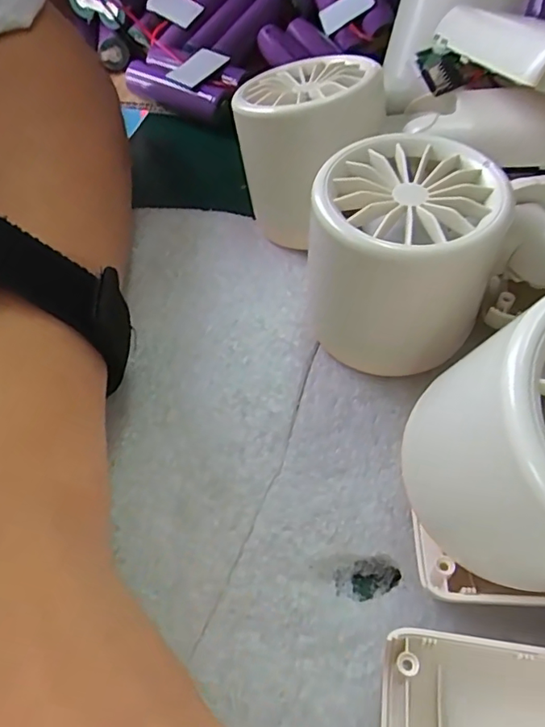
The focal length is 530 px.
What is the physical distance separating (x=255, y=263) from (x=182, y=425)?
0.078m

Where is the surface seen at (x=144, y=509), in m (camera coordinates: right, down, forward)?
(-0.037, 0.042, 0.153)

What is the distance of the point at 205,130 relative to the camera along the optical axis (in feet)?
0.955

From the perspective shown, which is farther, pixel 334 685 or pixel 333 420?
pixel 333 420

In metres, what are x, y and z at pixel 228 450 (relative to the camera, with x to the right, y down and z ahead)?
(-0.013, 0.027, 0.162)

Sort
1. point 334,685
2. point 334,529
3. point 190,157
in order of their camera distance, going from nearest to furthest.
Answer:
point 334,685 → point 334,529 → point 190,157

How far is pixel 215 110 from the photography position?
0.277 m

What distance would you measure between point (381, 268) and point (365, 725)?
0.108 m

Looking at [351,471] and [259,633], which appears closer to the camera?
[259,633]

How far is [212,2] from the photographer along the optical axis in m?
0.329

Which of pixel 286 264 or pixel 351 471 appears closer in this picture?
pixel 351 471

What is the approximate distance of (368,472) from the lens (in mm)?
156

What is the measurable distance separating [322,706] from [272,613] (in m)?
0.023

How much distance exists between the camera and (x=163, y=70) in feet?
0.961

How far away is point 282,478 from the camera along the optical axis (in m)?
0.156

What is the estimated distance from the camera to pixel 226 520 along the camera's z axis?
0.150 metres

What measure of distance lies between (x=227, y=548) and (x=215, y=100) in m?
0.228

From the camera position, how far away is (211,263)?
21.5 centimetres

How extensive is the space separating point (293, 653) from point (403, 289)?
0.097 m

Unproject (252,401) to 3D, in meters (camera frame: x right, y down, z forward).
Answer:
(-0.006, 0.012, 0.171)

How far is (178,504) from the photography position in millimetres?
154

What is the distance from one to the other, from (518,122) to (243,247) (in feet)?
0.356

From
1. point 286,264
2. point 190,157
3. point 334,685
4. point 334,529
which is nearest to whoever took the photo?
point 334,685
